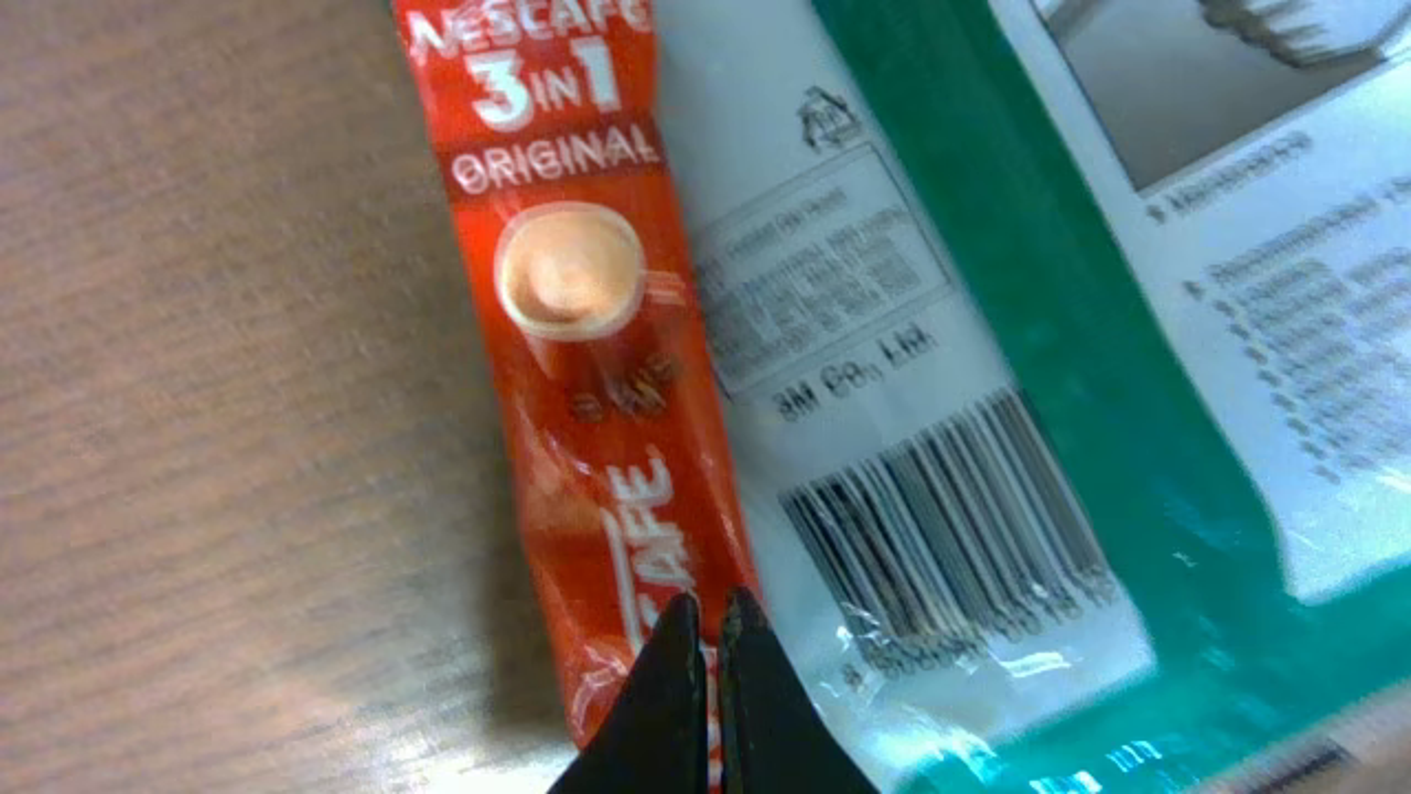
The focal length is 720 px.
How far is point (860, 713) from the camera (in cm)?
9.8
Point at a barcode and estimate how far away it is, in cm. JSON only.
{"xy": [942, 528], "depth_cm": 9.4}
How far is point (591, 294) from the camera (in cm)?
8.9
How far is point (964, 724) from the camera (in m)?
0.098
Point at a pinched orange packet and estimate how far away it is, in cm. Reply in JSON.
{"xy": [532, 67], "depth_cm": 8.8}
